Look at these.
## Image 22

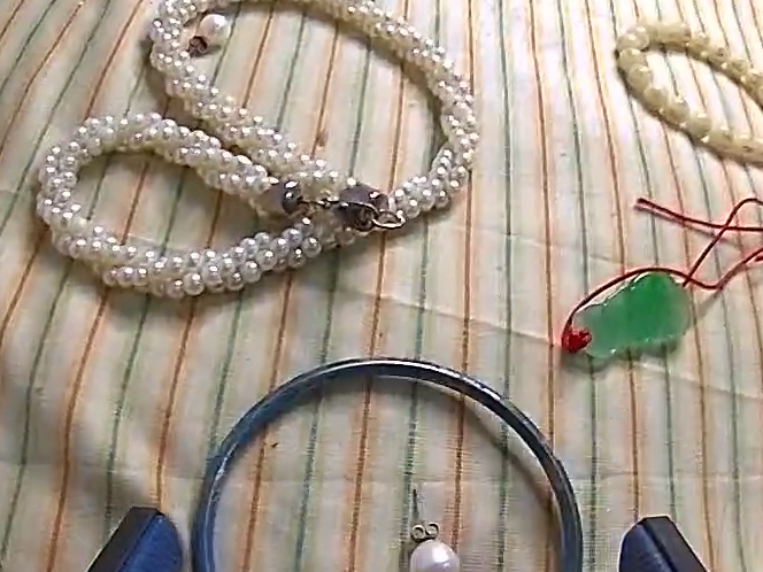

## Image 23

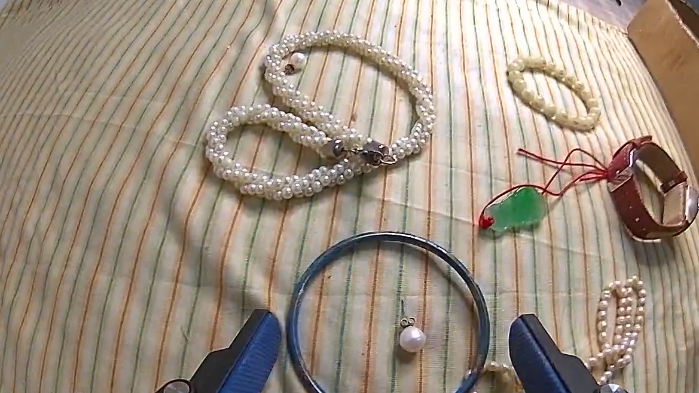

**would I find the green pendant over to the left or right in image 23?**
right

